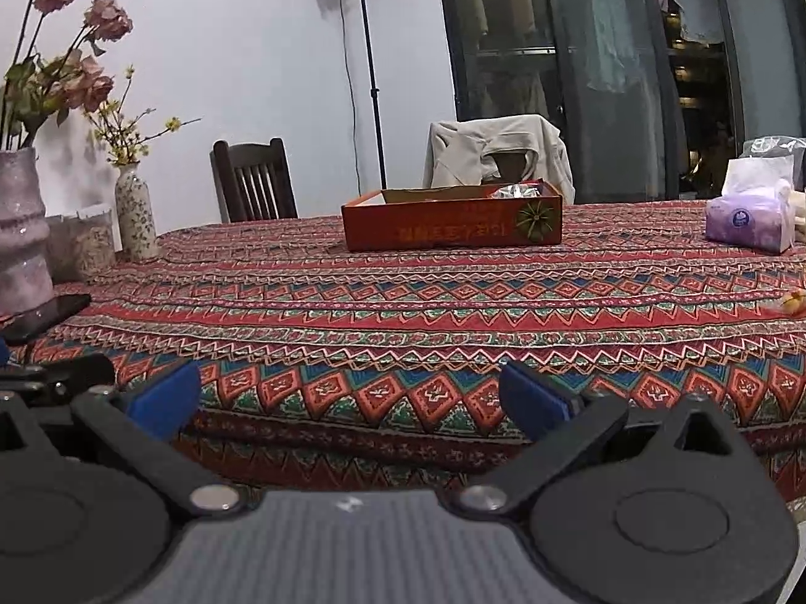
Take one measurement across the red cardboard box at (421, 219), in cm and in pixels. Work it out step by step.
Real size ≈ 32.3 cm
Endpoints: (344, 224), (561, 211)
Apparent size = √((561 - 344)² + (224 - 211)²) = 217 px
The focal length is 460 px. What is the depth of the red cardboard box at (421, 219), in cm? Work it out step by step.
Distance from the camera = focal length × real size / apparent size = 460 × 32.3 / 217 = 68.5 cm
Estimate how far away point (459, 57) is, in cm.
216.6
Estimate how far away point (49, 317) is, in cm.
49.4
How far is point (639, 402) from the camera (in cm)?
22.7
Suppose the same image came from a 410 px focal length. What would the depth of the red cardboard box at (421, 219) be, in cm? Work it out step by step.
Distance from the camera = focal length × real size / apparent size = 410 × 32.3 / 217 = 61.0 cm
